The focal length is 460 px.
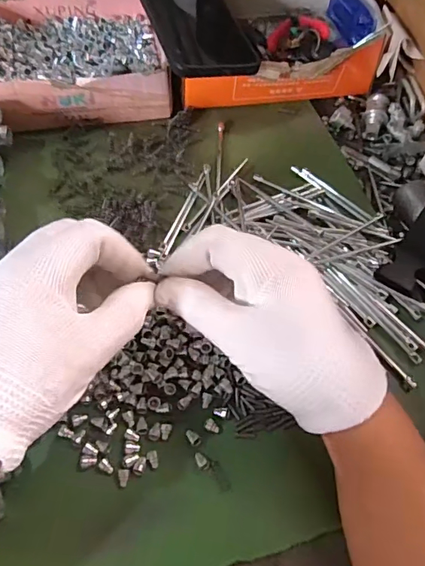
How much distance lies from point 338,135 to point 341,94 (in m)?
0.052

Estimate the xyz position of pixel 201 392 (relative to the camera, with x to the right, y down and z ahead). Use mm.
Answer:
(-7, 71, 307)

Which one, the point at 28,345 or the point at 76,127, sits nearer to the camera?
the point at 28,345

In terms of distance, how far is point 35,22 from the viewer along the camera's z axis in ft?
1.448

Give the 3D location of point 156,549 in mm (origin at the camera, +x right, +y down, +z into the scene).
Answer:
(-31, 149, 271)

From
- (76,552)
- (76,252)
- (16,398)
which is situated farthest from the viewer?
(76,552)

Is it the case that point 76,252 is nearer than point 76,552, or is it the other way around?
point 76,252

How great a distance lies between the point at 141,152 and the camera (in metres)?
0.393

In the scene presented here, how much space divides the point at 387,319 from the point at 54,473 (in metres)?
0.239

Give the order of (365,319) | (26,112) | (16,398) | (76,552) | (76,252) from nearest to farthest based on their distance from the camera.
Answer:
(16,398)
(76,252)
(76,552)
(365,319)
(26,112)

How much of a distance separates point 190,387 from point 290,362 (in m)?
0.096

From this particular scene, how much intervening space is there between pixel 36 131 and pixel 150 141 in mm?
101

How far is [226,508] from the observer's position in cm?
28.0

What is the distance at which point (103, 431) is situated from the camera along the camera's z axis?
0.968 ft

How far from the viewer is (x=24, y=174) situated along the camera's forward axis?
1.276 feet

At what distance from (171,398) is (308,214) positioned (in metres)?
0.175

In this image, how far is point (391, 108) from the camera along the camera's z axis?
1.374 feet

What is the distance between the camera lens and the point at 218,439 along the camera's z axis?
0.295m

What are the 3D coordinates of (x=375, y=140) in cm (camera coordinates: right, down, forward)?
(15.1, -13.2, 41.8)

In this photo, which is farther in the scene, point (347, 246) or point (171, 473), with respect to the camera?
point (347, 246)

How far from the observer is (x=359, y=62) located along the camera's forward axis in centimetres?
41.3

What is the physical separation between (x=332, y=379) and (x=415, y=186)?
0.690ft

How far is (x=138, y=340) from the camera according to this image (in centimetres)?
31.9
